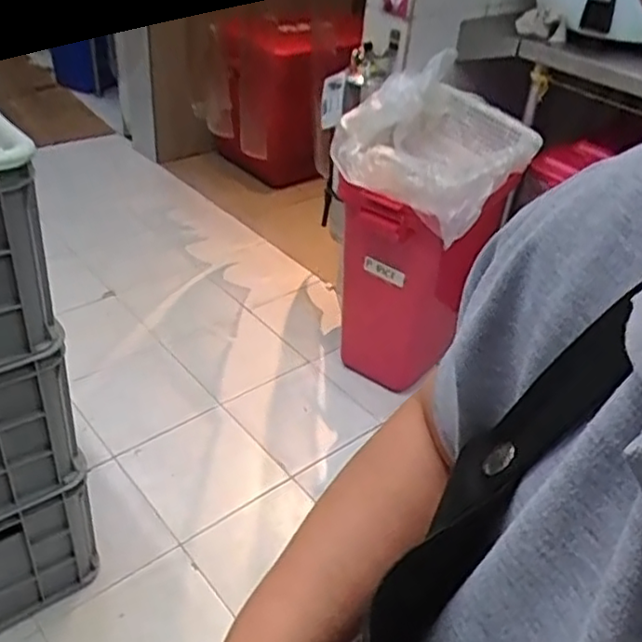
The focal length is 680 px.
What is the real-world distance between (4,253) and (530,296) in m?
0.805

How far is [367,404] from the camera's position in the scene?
1.834 meters

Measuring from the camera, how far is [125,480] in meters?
1.623

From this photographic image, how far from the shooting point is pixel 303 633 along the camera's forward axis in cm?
36.0

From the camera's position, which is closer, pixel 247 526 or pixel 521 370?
pixel 521 370

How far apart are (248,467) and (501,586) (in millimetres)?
1598

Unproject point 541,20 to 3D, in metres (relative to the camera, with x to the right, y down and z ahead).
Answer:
(0.529, -0.723, 1.623)

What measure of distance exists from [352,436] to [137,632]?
0.715m

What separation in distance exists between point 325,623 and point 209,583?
1125 millimetres

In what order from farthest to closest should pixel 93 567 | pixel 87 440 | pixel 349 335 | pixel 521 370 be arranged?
pixel 349 335 > pixel 87 440 > pixel 93 567 > pixel 521 370

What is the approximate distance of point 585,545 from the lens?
0.194 meters

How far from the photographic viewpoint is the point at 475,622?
21.2 cm

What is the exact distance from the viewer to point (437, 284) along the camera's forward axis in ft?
5.285

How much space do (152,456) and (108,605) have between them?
411mm

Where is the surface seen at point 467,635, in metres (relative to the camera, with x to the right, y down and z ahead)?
(0.046, 0.099, 0.213)

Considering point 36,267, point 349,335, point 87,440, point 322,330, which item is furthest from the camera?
point 322,330

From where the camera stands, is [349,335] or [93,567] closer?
[93,567]

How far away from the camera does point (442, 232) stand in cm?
144.8

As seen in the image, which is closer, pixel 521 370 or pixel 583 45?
pixel 521 370

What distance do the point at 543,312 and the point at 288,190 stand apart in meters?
2.346

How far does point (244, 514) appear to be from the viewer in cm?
150.9

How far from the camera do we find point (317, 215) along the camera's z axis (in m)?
2.379

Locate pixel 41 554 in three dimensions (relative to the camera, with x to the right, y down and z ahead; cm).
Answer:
(-51.6, 43.0, 124.6)
